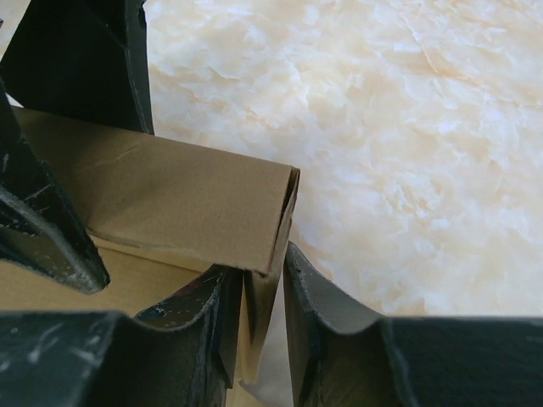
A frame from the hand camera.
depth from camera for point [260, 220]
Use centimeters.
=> It's about 10.7 centimeters away.
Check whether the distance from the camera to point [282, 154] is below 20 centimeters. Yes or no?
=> no
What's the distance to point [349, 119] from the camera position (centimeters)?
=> Around 25.2 centimeters.
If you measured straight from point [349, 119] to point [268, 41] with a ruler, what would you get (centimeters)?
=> Somewhere around 9.8 centimeters.
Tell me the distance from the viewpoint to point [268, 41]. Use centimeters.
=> Somewhere near 27.8 centimeters.
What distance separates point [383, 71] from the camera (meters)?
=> It's roughly 0.274 meters from the lens.
